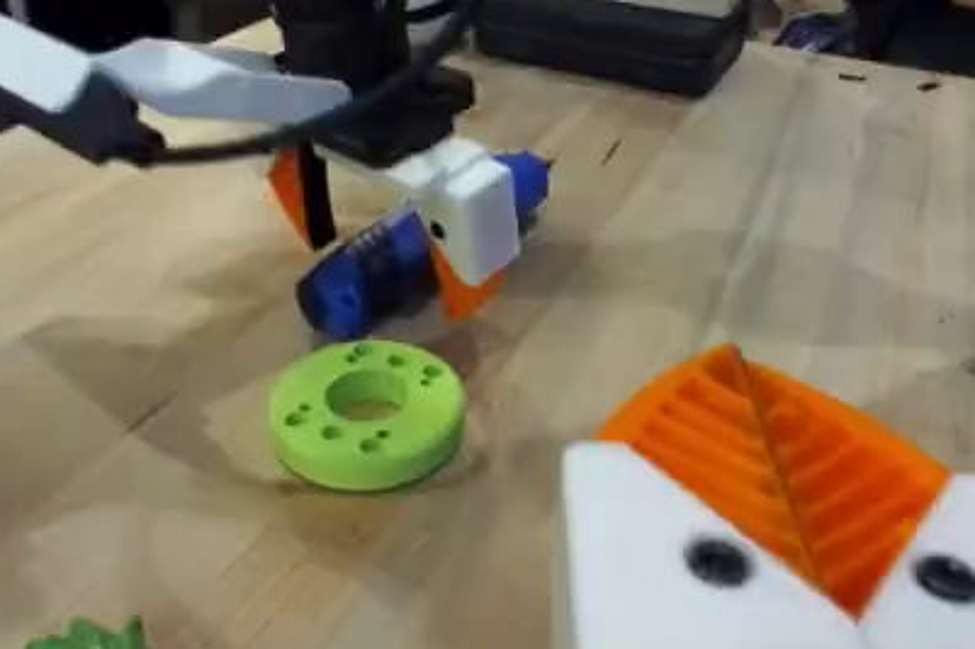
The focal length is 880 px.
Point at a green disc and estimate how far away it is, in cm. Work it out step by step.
Location: (368, 394)
Edges: (271, 415), (463, 415)
Size in the image = 463 - 271 = 192 px
True size ≈ 8.5 cm
Distance = focal length × true size / size in the image = 880 × 8.5 / 192 = 39.0 cm
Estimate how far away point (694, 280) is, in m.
0.541
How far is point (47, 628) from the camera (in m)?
0.325
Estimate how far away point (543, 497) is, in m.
0.390
